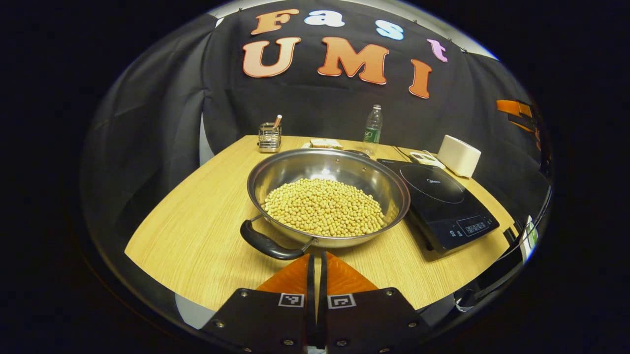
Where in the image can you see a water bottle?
(372, 130)

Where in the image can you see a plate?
(306, 145)

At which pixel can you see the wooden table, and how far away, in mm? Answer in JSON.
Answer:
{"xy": [197, 231], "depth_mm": 212}

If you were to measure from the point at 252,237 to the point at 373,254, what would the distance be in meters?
0.180

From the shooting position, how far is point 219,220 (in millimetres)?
248

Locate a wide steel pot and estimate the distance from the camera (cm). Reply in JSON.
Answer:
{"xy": [275, 172], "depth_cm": 31.6}

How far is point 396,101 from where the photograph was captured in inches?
25.94

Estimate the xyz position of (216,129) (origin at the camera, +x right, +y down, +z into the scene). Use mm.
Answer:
(-570, -335, 741)

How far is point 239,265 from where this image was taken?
17.5 centimetres

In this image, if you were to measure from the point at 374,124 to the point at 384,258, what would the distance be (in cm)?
52.4

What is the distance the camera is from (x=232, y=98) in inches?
27.42

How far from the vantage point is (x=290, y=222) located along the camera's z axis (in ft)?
0.783

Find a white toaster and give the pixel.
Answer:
(458, 155)

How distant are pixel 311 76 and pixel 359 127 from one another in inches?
15.67

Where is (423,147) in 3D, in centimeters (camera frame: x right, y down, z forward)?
(67.0, -22.7, 77.6)

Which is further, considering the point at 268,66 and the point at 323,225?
the point at 268,66

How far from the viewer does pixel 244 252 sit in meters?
0.199

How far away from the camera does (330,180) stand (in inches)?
14.35

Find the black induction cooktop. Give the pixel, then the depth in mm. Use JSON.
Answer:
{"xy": [443, 201], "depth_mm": 265}

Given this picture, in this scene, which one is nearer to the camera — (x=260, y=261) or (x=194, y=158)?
(x=260, y=261)

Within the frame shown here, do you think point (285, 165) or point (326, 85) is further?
point (326, 85)

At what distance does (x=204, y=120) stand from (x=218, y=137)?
0.151 meters

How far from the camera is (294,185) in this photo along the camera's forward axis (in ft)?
1.089
